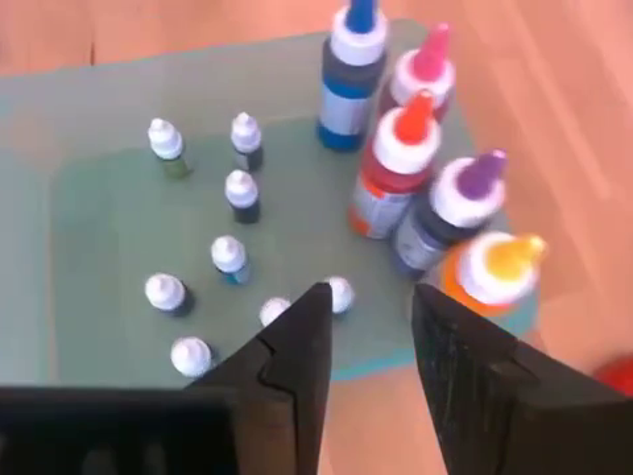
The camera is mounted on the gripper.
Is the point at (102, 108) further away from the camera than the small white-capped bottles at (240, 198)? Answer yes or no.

yes

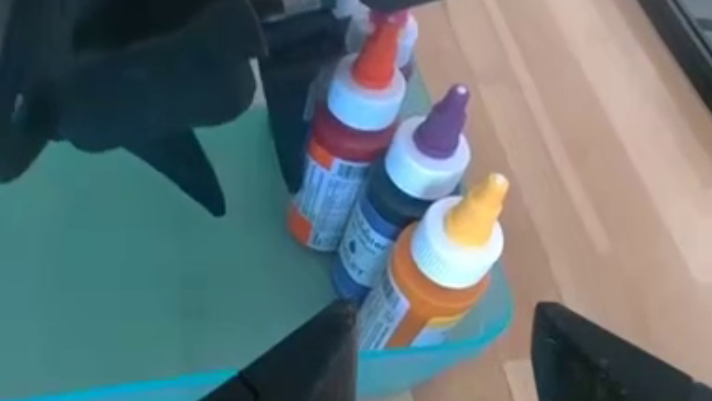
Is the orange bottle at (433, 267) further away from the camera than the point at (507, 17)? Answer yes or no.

no

